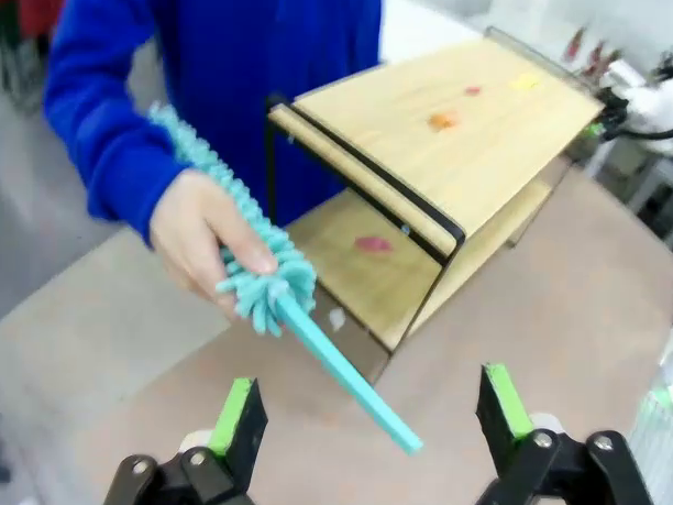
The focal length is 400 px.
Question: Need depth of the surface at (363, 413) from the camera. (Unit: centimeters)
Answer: 52.0 centimeters

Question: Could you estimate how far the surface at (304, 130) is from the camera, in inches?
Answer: 12.6 inches

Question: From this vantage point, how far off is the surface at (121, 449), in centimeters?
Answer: 45.0 centimeters

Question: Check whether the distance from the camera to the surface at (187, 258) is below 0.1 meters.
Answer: No

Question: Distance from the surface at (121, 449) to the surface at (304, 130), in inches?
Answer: 18.8 inches

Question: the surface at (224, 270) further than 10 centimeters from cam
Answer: Yes

